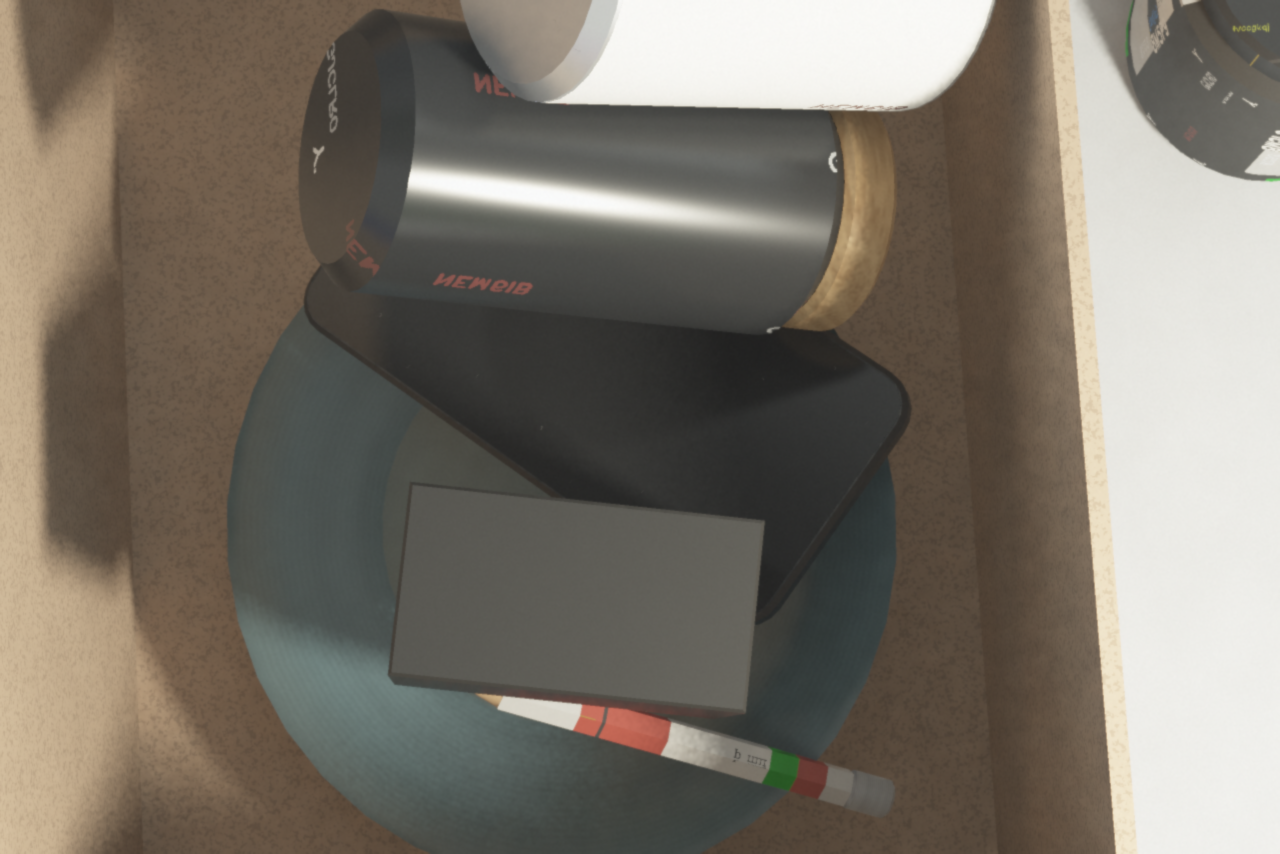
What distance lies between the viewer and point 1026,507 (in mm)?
744

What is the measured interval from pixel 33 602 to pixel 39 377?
6.1 cm

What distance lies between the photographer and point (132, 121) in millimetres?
878

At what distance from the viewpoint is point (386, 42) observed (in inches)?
26.25

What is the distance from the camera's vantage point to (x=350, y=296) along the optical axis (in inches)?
30.99

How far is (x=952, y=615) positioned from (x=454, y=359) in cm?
18.0

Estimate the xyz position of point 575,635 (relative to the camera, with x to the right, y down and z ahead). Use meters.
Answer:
(-0.015, 0.048, 0.661)

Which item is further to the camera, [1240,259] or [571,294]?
[1240,259]

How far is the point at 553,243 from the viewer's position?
677 millimetres

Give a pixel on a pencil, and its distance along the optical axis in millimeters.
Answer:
(713, 752), 755 millimeters

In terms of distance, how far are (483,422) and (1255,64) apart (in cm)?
22.9

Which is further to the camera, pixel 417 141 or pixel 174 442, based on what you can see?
pixel 174 442

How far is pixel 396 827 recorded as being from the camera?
0.802m

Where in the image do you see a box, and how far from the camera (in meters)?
[576, 602], 0.661 meters

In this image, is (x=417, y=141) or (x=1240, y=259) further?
(x=1240, y=259)

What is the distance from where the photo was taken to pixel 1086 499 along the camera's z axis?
64.6cm

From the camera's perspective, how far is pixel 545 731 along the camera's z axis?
0.804m

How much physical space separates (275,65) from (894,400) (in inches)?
9.64

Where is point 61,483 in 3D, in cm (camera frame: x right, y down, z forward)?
(-15.2, 1.5, 75.8)
